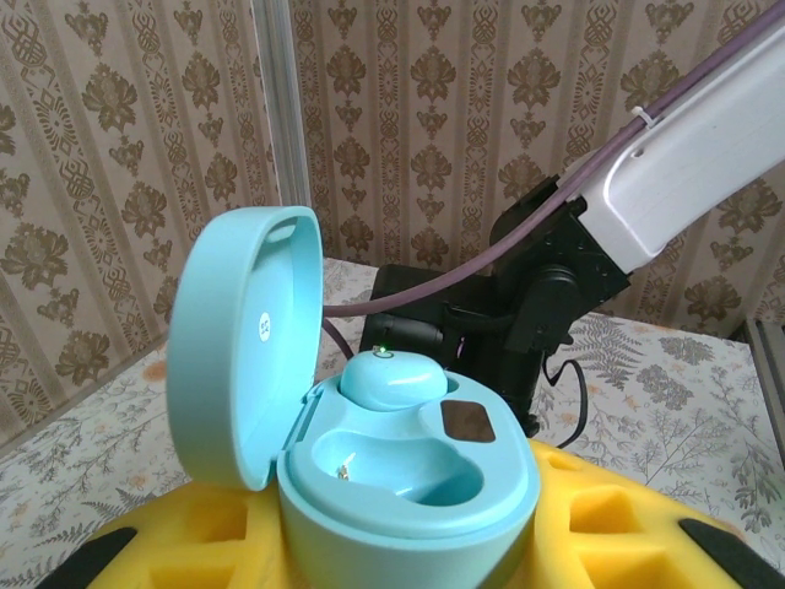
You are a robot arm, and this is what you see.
Q: How long is the earbud physically? Tell me briefly.
A: Somewhere around 20 millimetres.
